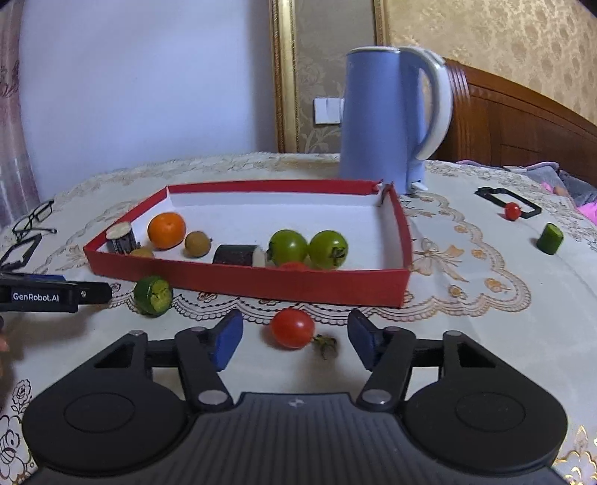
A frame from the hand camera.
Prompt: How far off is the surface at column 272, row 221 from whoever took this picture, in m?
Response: About 0.326 metres.

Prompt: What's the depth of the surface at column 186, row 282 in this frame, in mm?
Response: About 216 millimetres.

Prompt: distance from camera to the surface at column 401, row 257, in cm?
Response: About 22.3 centimetres.

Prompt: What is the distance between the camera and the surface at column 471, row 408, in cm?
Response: About 4.5 centimetres.

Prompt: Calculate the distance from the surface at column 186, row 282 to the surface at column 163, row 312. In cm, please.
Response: About 3.2 centimetres.

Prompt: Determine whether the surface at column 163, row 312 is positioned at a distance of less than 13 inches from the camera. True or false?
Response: True.

